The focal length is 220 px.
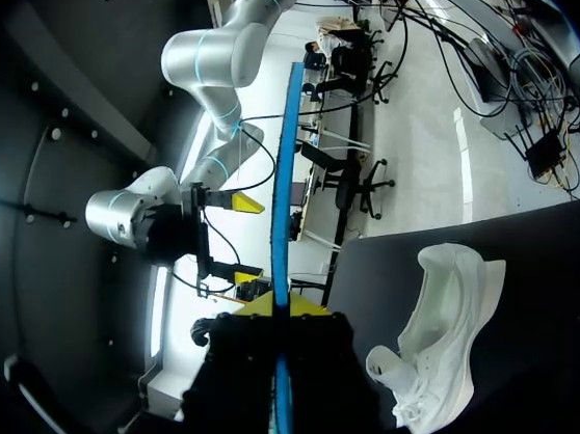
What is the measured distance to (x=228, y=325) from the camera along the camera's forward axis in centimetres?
7.2

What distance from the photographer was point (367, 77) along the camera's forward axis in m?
2.414

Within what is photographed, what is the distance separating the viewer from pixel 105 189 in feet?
7.474

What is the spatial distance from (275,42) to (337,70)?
2.661m

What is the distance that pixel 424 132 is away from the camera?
152.4 centimetres

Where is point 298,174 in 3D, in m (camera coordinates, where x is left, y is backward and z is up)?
(-0.138, -3.317, 0.644)

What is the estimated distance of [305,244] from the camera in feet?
10.849

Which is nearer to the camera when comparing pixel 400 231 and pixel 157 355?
pixel 400 231

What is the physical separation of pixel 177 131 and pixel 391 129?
331.1cm

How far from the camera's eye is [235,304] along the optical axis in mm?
3146

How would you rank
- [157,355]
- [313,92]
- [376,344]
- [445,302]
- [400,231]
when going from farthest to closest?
1. [157,355]
2. [313,92]
3. [400,231]
4. [376,344]
5. [445,302]

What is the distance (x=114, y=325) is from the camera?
8.102ft

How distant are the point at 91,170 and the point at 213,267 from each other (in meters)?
2.983

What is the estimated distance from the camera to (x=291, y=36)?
12.721ft

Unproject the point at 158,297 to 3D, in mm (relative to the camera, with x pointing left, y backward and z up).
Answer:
(2012, -2778, -1258)

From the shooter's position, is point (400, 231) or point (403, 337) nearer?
point (403, 337)

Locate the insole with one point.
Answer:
(283,169)

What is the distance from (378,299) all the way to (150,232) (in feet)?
1.647
